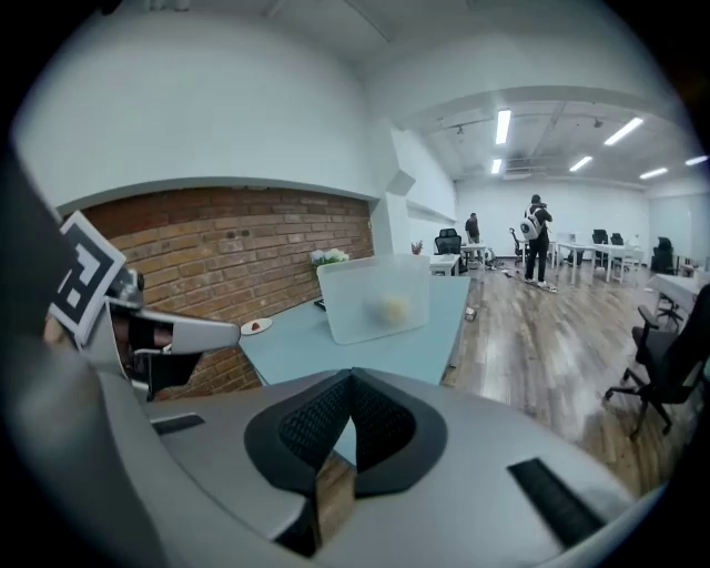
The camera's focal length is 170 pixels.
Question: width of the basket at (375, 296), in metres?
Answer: 0.322 m

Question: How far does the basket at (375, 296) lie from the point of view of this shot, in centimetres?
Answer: 47.2 cm

